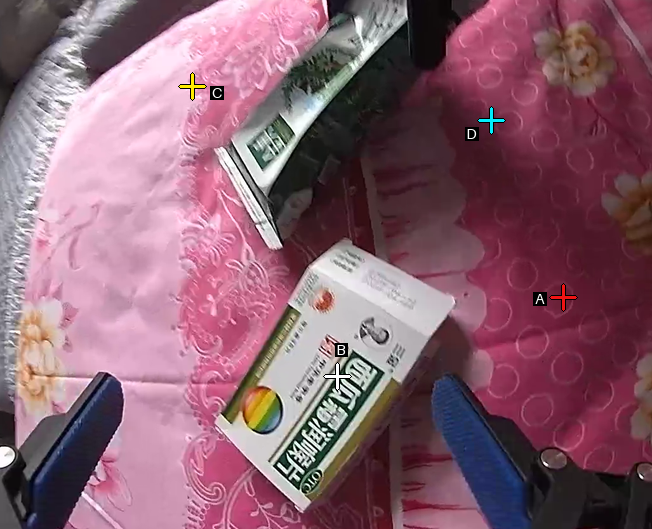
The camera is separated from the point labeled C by 28 centimetres.
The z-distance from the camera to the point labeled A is 15 centimetres.
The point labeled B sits 16 centimetres from the camera.
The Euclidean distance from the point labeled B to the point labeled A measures 11 centimetres.
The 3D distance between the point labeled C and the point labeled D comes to 23 centimetres.
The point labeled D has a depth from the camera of 18 centimetres.
